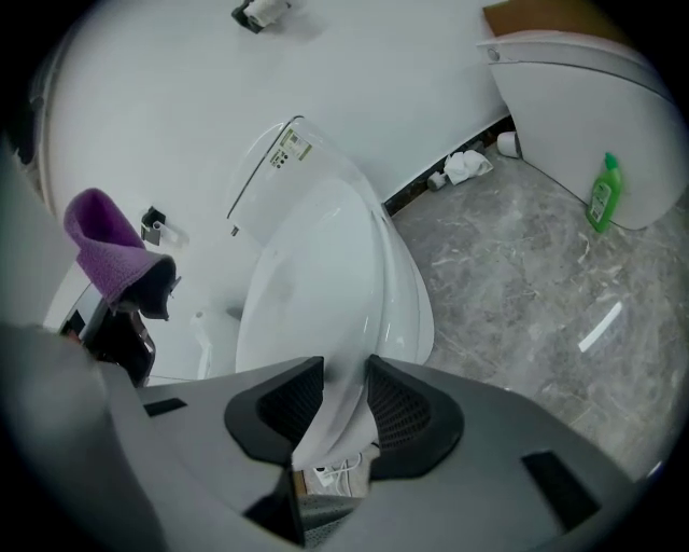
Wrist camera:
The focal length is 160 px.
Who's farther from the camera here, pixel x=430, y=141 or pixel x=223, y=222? pixel x=223, y=222
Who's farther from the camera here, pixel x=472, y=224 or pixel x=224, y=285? pixel x=224, y=285
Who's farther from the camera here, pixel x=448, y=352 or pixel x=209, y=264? pixel x=209, y=264
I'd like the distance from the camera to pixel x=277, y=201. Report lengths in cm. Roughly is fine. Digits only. 41
